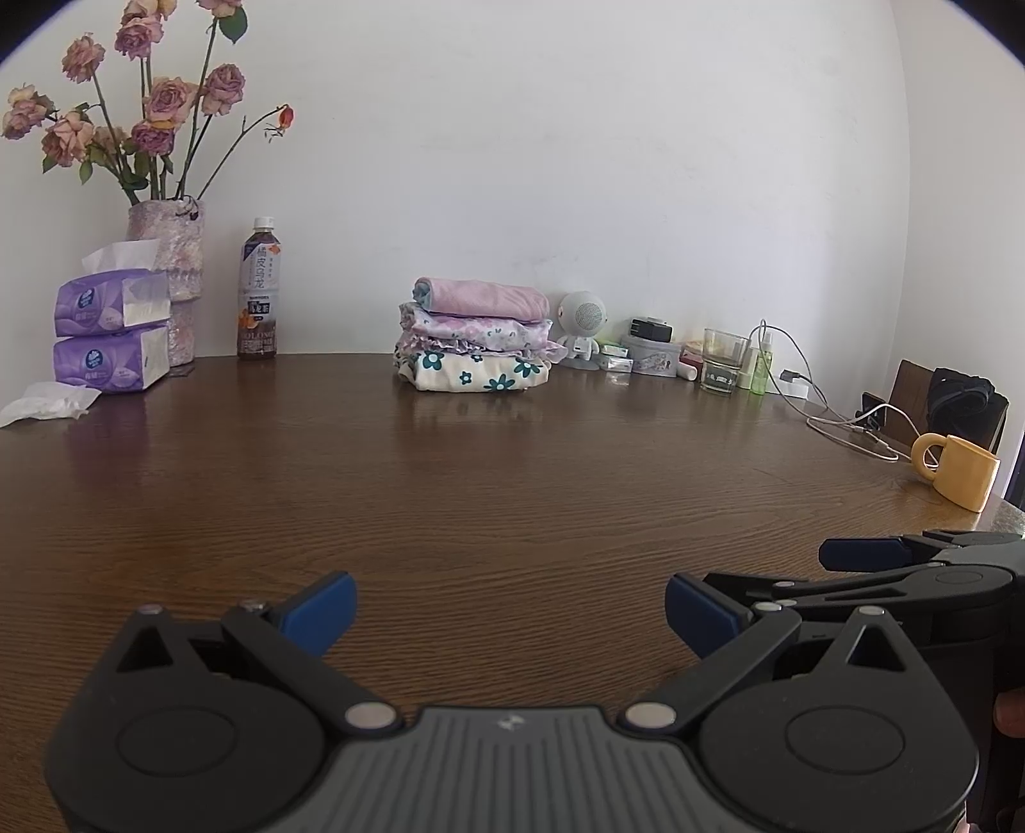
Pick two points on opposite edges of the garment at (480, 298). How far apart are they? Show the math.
Actual size: about 16.4 cm
Endpoints: (412, 292), (548, 305)
Apparent size = sqrt((548 - 412)^2 + (305 - 292)^2) = 137 px
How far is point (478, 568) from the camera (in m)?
0.231
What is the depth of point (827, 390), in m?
1.168
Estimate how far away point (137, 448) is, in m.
0.296
